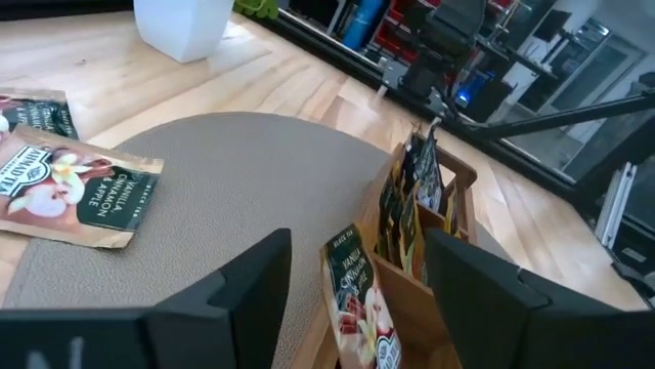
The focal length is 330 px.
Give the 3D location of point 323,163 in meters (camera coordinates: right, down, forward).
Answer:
(-0.006, -0.022, 0.312)

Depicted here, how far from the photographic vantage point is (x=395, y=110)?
542 mm

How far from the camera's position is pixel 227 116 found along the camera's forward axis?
11.67 inches

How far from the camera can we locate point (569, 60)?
3.83 m

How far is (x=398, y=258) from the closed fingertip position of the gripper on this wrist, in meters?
0.07

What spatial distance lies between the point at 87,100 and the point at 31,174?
0.292 ft

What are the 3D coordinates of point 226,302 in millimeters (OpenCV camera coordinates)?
(-19, 21, 61)

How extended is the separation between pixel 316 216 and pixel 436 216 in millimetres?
86

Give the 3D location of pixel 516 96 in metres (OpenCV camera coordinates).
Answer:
(2.182, -1.061, 3.853)

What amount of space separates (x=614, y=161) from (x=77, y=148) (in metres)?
0.73

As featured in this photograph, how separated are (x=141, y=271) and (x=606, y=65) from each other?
522.5 centimetres

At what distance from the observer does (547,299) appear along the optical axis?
6.2 cm

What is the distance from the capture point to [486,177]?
502 mm

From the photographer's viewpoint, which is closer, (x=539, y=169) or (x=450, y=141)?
(x=450, y=141)

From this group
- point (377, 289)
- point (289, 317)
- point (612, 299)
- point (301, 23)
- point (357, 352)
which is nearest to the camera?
point (357, 352)

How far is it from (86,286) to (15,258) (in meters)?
0.03

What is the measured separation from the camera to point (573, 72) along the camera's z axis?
12.889 ft

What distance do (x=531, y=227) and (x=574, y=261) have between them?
6.3cm

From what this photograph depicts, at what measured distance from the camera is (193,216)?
19.8 centimetres

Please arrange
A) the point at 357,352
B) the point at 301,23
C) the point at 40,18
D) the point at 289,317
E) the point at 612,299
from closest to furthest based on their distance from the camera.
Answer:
the point at 357,352
the point at 289,317
the point at 40,18
the point at 612,299
the point at 301,23

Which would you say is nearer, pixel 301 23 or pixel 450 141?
pixel 450 141

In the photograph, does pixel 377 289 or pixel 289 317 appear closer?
pixel 377 289

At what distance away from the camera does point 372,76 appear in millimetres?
567

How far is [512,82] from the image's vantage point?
377.2 centimetres

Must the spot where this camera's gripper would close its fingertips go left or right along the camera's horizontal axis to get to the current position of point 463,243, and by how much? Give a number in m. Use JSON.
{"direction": "right", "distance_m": 0.027}

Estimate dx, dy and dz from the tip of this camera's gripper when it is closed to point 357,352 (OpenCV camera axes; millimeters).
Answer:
(0, 40, 9)

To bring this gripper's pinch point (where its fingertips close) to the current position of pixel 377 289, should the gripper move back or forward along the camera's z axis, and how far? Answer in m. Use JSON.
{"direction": "forward", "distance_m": 0.035}
